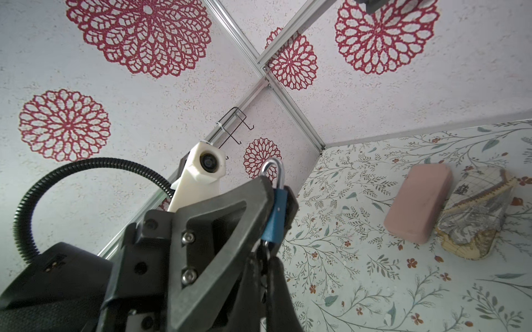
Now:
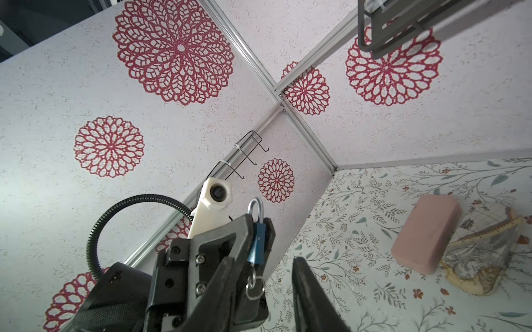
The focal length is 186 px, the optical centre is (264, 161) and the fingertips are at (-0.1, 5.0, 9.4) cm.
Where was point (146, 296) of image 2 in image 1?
[103, 288]
